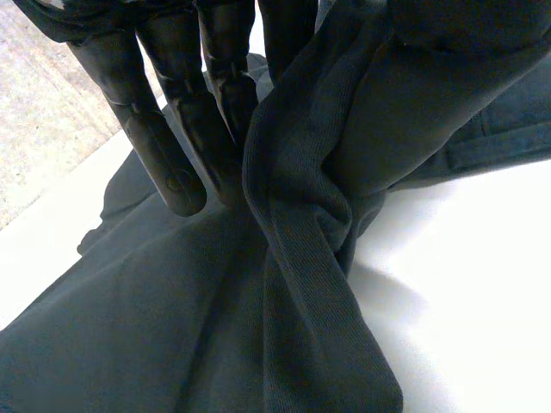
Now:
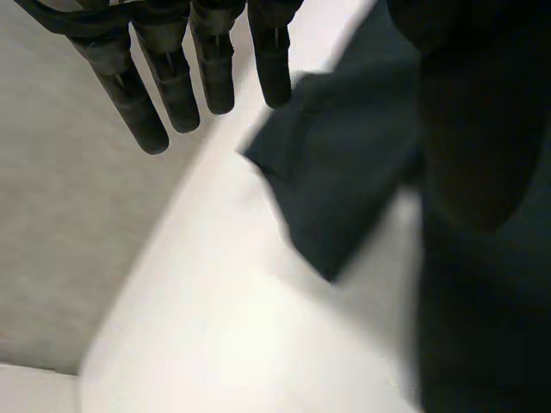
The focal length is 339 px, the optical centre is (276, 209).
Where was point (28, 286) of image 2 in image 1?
out of view
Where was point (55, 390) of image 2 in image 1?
out of view
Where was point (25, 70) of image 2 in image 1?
out of view
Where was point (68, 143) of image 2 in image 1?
out of view
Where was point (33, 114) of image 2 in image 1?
out of view
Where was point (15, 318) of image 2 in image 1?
out of view
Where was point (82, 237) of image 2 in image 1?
out of view
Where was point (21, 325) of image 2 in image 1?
out of view
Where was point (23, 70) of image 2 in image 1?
out of view
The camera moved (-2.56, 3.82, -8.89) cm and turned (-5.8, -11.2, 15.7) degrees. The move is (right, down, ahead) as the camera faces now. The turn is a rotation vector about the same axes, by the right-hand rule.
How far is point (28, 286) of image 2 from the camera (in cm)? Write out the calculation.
Match in image 1: out of view, so can't triangulate
Depth by eye ~ 64.7 cm
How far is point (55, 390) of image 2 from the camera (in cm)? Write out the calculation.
Match in image 1: out of view, so can't triangulate
Depth by eye ~ 63.3 cm
